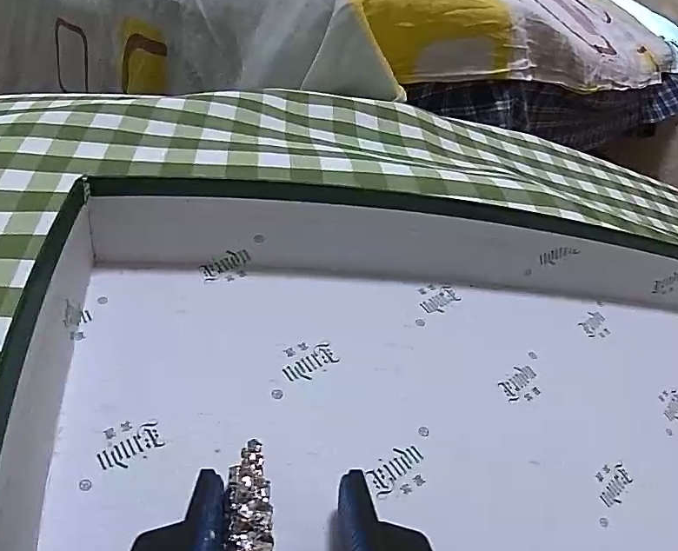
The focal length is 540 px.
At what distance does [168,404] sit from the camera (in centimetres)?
13.8

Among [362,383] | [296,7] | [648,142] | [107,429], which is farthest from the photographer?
[648,142]

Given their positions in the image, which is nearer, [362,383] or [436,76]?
[362,383]

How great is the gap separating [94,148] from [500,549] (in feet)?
0.769

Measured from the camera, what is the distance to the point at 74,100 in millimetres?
312

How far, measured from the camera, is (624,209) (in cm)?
35.3

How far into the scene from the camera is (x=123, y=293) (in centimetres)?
16.5

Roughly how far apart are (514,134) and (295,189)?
28.2 cm

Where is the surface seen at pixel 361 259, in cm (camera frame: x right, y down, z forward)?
(0.8, -0.6, 19.0)

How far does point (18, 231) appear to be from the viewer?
18.1 cm

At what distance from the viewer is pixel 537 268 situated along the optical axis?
0.674ft

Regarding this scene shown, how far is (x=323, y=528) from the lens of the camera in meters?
0.121

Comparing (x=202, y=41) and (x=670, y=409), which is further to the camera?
(x=202, y=41)

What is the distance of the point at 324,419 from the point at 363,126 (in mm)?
218

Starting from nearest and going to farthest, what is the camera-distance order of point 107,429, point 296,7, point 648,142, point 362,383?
point 107,429 → point 362,383 → point 296,7 → point 648,142

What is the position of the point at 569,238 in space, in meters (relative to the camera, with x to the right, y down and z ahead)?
(0.092, -0.017, 0.199)

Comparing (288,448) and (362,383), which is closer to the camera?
(288,448)

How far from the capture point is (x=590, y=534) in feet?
0.439

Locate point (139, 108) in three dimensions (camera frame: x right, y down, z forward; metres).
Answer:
(-0.105, -0.094, 0.268)

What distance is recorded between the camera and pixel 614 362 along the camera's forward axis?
0.192m

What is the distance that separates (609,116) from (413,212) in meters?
0.933

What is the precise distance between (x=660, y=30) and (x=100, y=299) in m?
1.648

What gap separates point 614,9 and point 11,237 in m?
1.452
